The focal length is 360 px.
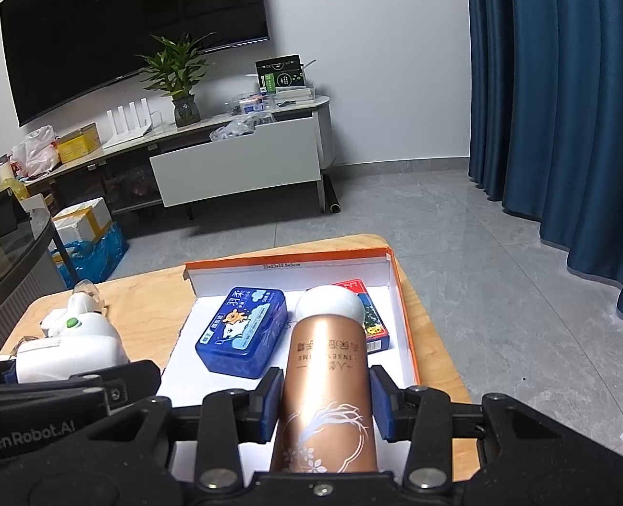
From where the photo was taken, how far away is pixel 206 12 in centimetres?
124.0

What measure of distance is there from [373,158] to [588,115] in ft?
3.517

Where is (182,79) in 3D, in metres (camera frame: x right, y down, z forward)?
(-0.513, -0.700, 1.240)

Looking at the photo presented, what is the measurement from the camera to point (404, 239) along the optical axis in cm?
121.2

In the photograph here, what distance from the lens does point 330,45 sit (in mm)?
1402

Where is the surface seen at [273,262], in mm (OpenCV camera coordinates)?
(-40, 10, 375)

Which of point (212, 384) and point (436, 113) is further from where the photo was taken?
point (436, 113)

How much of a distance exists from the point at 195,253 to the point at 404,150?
1.098m

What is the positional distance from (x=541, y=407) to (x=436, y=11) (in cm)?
158.6

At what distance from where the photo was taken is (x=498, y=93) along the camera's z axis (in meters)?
1.172

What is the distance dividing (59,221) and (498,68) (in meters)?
1.812

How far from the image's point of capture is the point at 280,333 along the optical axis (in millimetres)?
328

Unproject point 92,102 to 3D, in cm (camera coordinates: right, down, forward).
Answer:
(-108.9, -78.0, 143.2)

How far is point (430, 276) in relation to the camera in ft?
3.346

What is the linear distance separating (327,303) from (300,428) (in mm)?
55

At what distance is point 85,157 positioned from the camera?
1.360 m

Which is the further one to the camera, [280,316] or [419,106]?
[419,106]

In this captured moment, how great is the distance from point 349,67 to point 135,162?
1.014 m

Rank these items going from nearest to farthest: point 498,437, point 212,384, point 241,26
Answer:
point 498,437 < point 212,384 < point 241,26

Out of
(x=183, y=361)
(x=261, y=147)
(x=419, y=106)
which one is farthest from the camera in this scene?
(x=419, y=106)

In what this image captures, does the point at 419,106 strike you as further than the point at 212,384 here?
Yes

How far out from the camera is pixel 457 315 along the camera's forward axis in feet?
2.826

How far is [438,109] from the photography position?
155.9 centimetres
